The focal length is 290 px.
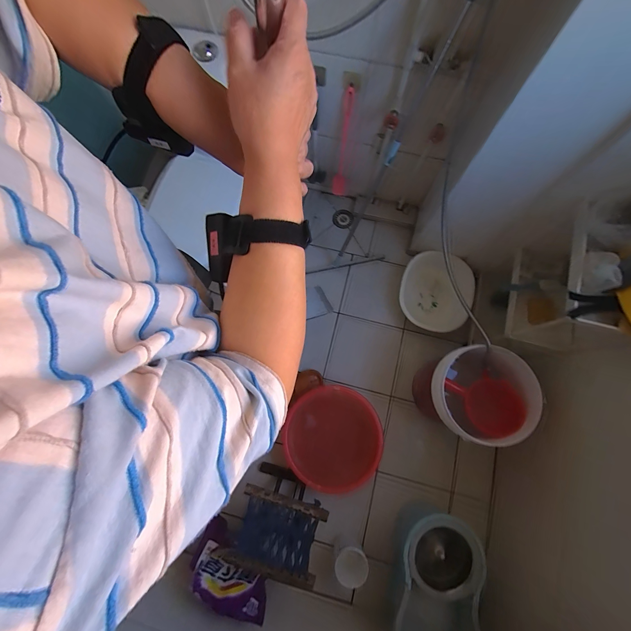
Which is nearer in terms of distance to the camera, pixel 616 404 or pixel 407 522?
pixel 616 404

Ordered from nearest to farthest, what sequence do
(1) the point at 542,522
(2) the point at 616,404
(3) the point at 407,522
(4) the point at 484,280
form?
1. (2) the point at 616,404
2. (1) the point at 542,522
3. (3) the point at 407,522
4. (4) the point at 484,280

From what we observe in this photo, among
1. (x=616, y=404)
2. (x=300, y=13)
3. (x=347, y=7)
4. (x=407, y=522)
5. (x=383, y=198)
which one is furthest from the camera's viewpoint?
(x=383, y=198)

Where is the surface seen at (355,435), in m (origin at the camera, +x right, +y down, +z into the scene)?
(0.150, 0.455, 1.100)

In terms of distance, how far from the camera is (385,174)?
127.0 cm

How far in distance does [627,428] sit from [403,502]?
2.507 ft

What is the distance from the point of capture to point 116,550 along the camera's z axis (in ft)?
0.388

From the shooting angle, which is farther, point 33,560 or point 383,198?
point 383,198

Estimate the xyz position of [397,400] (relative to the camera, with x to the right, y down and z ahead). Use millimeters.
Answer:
(355, 368, 1258)

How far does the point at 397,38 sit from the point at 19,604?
1101 millimetres

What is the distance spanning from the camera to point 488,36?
2.288 ft

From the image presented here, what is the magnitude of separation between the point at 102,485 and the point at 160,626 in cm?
117.0

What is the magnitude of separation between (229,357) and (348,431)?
986mm

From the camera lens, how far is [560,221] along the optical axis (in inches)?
35.85

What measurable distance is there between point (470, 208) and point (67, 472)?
1298 mm

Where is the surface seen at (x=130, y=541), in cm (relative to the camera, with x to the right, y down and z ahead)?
(-7.7, 9.4, 12.1)

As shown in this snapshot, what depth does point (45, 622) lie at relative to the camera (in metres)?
0.096

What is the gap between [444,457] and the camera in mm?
1162

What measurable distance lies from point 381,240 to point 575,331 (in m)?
0.826

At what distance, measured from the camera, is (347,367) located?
1.327 m

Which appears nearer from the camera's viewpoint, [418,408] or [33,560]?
[33,560]

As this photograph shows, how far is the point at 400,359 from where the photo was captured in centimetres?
130.6

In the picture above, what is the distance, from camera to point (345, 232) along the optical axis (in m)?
1.455
